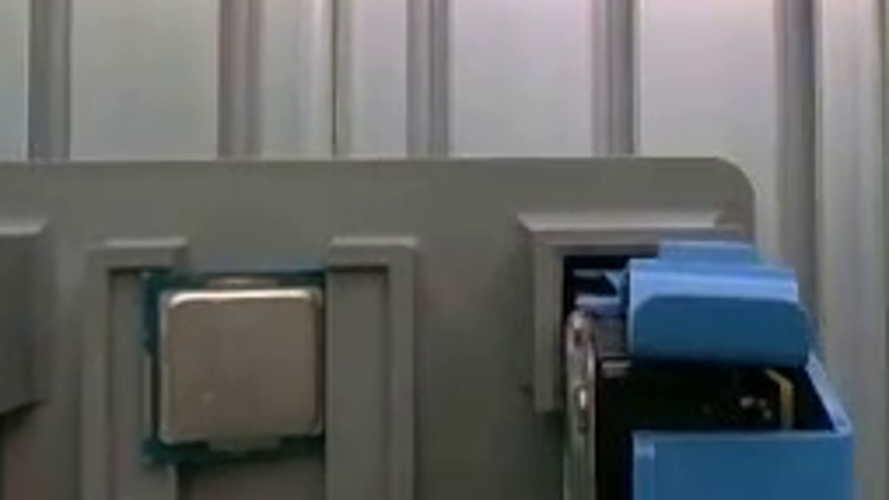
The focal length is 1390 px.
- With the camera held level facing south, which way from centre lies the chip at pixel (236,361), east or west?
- east
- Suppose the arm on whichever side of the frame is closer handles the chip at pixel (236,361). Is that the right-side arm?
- no
